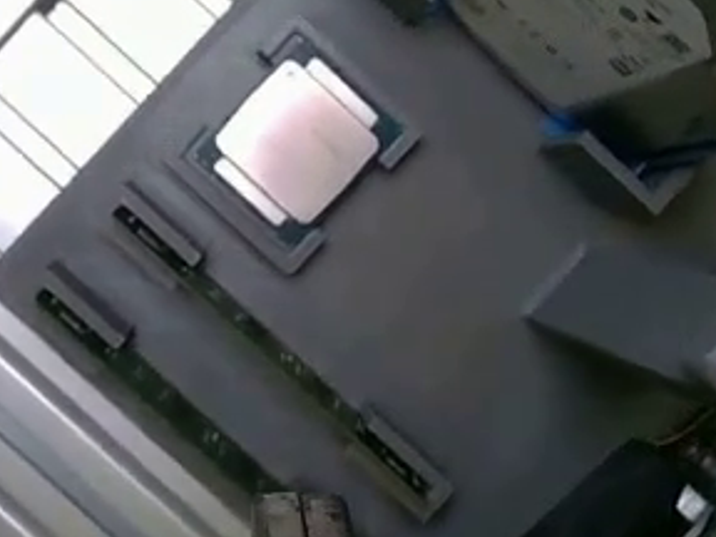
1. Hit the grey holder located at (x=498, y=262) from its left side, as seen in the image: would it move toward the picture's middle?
no
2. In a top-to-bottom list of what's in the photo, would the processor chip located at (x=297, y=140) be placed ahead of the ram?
yes
